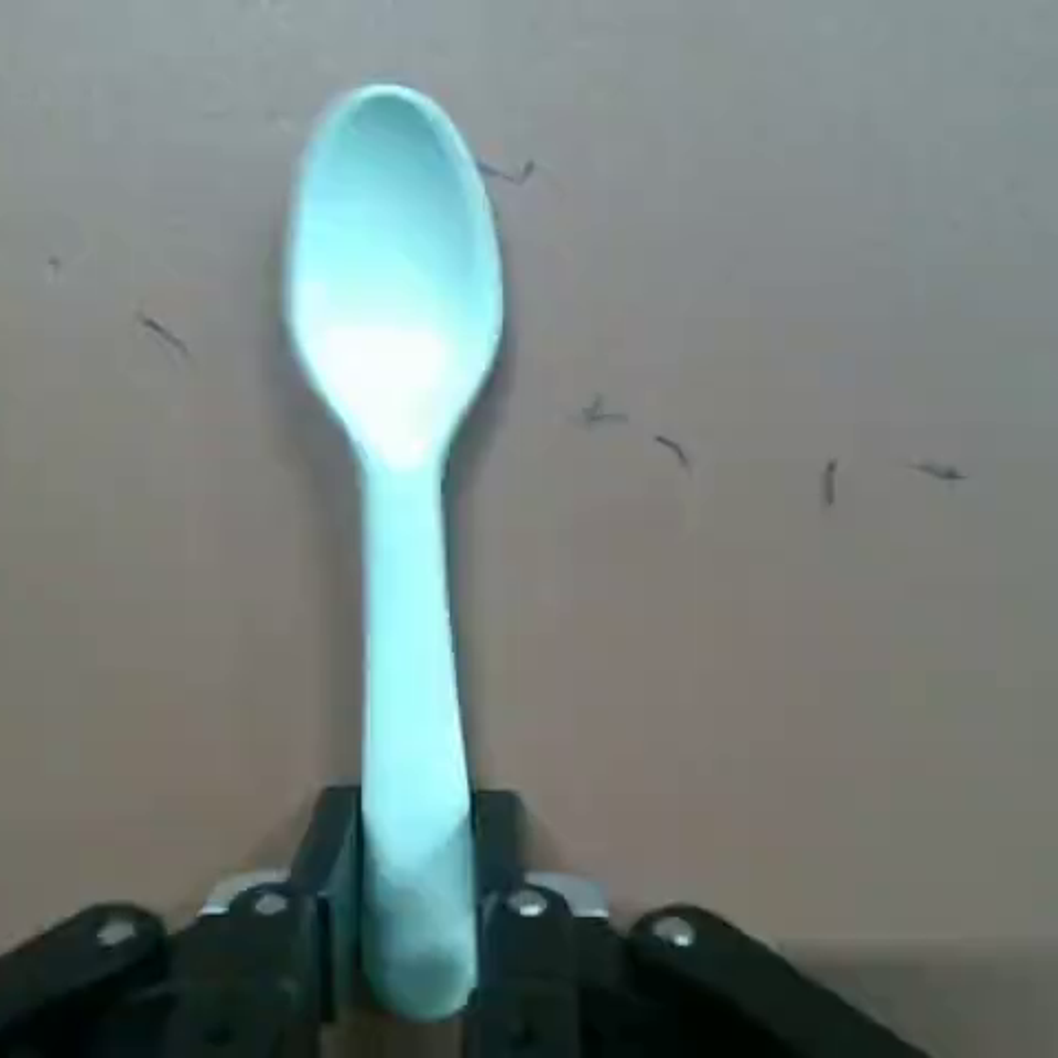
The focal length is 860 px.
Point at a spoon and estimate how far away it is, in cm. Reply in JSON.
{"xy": [391, 254], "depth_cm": 13.3}
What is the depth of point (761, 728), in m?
0.151
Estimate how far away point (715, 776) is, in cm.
15.2
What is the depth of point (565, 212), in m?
0.139
